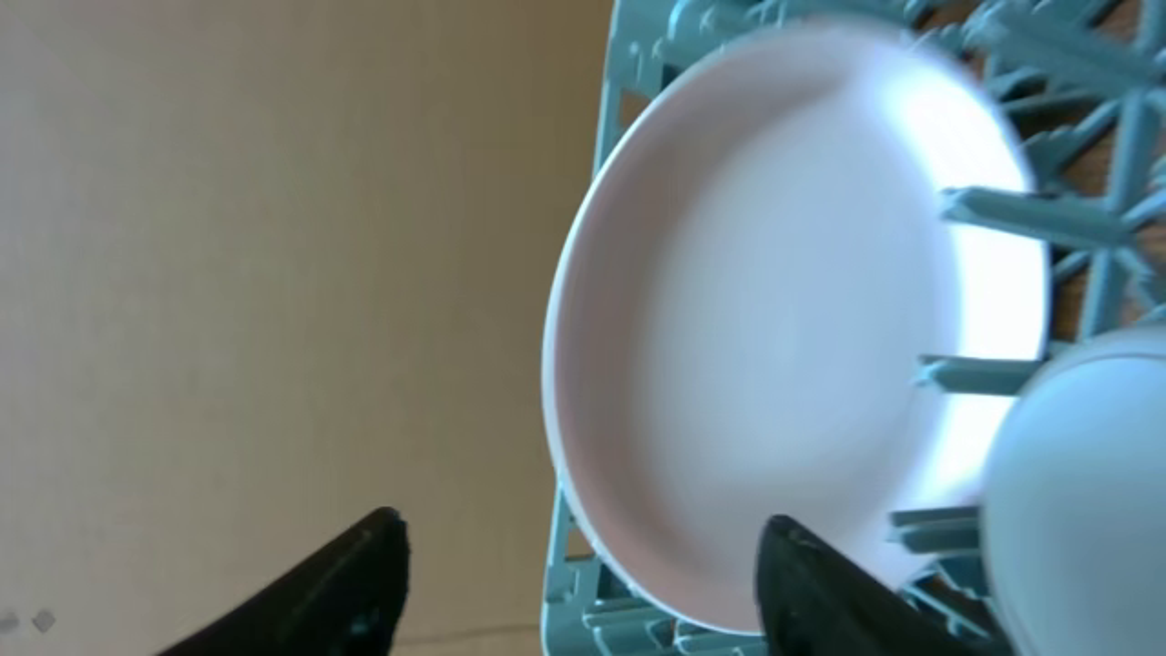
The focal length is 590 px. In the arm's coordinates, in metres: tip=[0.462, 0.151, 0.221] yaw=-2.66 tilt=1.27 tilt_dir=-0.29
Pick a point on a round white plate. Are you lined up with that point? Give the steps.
Round white plate: at (771, 274)
Where the gripper would land if it went straight down: (1046, 525)
Error right in the image: about -0.071 m
Error up in the image: about 0.087 m
Image right, in the arm's axes = (cos(yaw), sin(yaw)) = (cos(-2.66), sin(-2.66)) = (-0.886, -0.463)
Image up, in the arm's axes = (-sin(yaw), cos(yaw)) = (0.463, -0.886)
Move = error right * image right + error up * image up = -0.071 * (-0.886, -0.463) + 0.087 * (0.463, -0.886) = (0.103, -0.044) m
Target = tip + move = (0.462, 0.151) + (0.103, -0.044) = (0.565, 0.107) m
Distance to move = sqrt(0.103^2 + (-0.044)^2) = 0.112 m
Lined up (within 0.02 m)? 0.112 >= 0.02, so no
